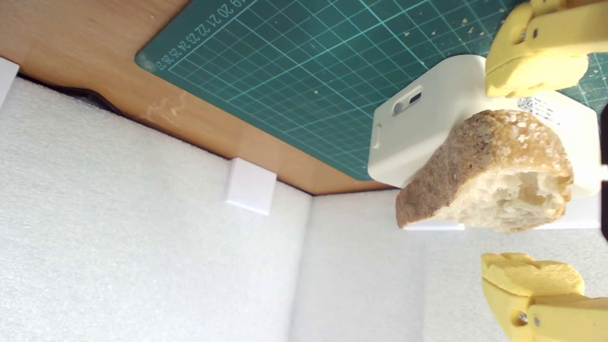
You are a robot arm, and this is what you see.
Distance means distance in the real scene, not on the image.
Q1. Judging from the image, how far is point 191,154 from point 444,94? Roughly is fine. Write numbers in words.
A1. Thirty-three centimetres.

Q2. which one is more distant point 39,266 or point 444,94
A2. Point 39,266.

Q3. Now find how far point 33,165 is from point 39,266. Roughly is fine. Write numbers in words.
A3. Ten centimetres.

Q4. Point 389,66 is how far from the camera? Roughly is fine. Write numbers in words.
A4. Twenty-five centimetres.

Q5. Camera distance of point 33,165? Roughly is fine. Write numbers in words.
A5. Thirty-six centimetres.

